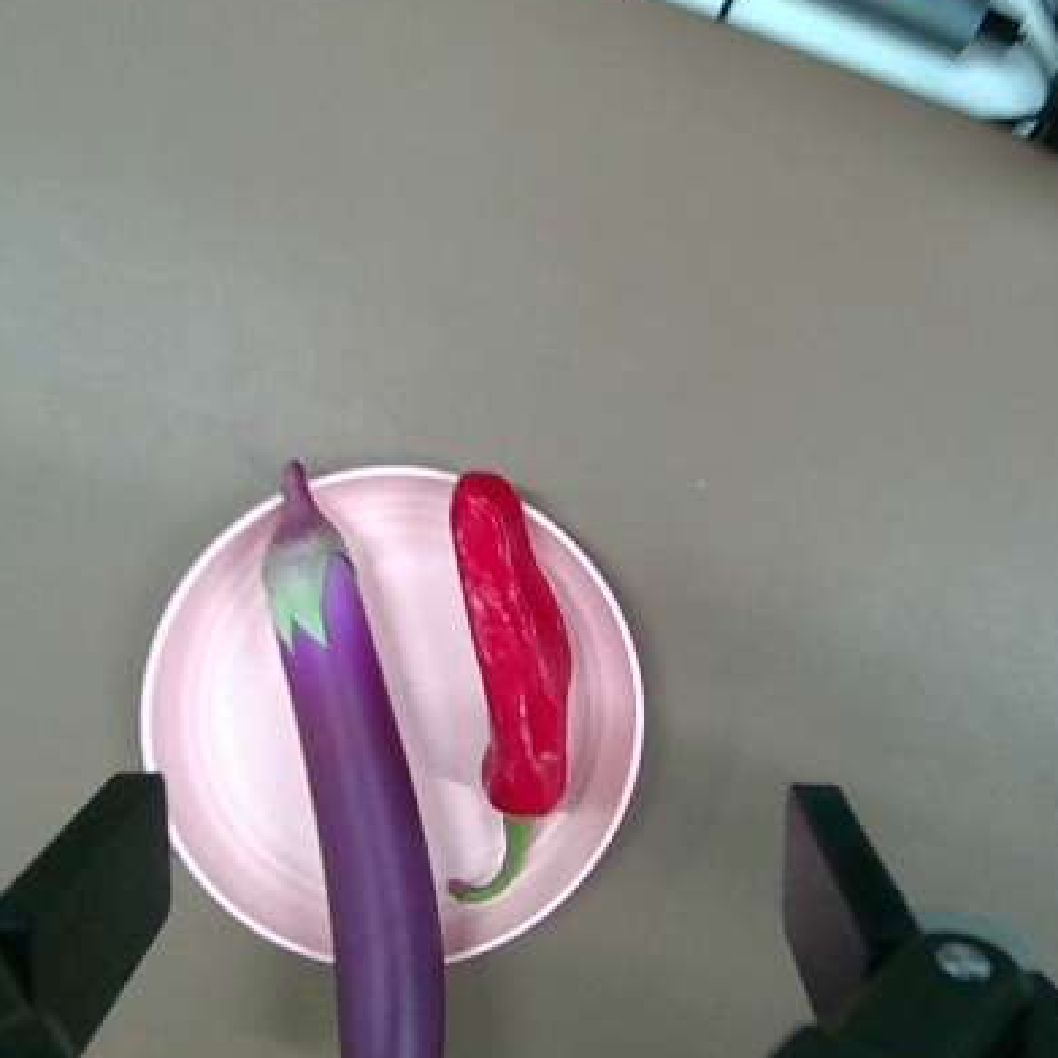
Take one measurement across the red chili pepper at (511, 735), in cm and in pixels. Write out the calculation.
True size ≈ 16.2 cm
Edges: (510, 485), (513, 877)
Size in pixels = √((513 - 510)² + (877 - 485)²) = 392 px
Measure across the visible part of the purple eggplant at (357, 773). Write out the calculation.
True size ≈ 3.6 cm
Edges: (309, 782), (406, 766)
Size in pixels = √((406 - 309)² + (782 - 766)²) = 98 px
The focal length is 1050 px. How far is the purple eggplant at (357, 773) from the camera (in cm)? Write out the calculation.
Distance = focal length · true size / size in pixels = 1050 · 3.6 / 98 = 38.6 cm
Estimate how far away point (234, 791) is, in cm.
42.7
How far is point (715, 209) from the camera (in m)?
0.457
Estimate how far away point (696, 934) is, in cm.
44.1
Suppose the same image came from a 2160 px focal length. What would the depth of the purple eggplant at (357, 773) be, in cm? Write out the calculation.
Distance = focal length · true size / size in pixels = 2160 · 3.6 / 98 = 79.3 cm
